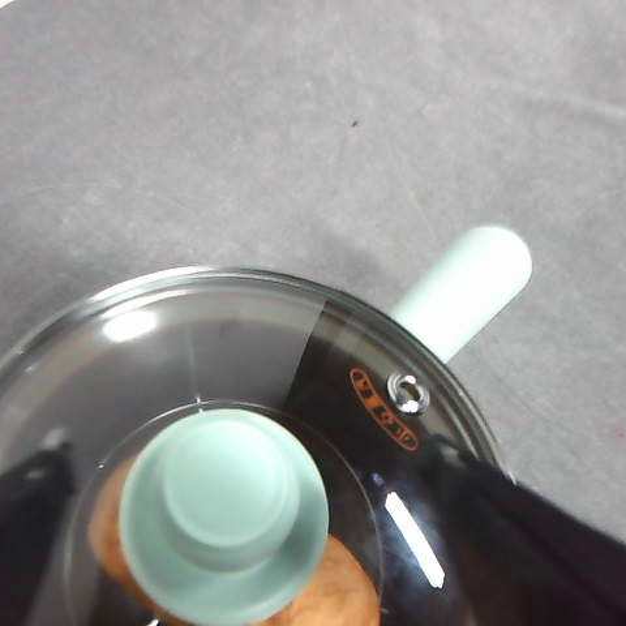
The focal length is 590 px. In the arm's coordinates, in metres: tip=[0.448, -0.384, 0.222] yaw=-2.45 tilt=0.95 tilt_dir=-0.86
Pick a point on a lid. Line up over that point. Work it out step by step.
Lid: at (247, 414)
Going straight down, the gripper lands at: (254, 457)
Error right in the picture ≈ -0.002 m
Error up in the picture ≈ 0.013 m
Picture right, in the arm's axes = (cos(yaw), sin(yaw)) = (cos(-2.45), sin(-2.45)) = (-0.770, -0.638)
Picture up, in the arm's axes = (-sin(yaw), cos(yaw)) = (0.638, -0.770)
Move = error right * picture right + error up * picture up = -0.002 * (-0.770, -0.638) + 0.013 * (0.638, -0.770) = (0.010, -0.009) m
Target = tip + move = (0.448, -0.384) + (0.010, -0.009) = (0.458, -0.393) m
Distance to move = sqrt(0.010^2 + (-0.009)^2) = 0.013 m
Already lined up (within 0.02 m)? 0.013 < 0.02, so yes
